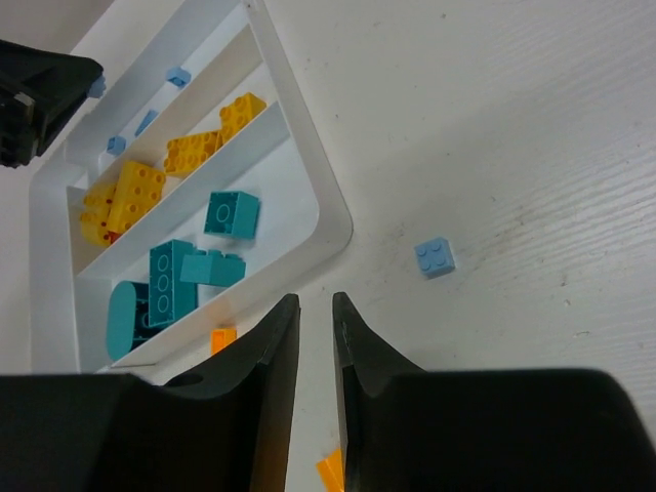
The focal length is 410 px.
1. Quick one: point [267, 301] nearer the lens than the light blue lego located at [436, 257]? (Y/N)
N
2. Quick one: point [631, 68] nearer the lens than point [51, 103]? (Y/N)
Y
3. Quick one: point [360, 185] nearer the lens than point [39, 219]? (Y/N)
Y
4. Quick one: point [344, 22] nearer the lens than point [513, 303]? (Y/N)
N
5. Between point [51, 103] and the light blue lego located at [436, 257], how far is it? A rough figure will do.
Best guess: 28 centimeters.
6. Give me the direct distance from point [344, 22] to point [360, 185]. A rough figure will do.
Estimated: 12 centimeters.
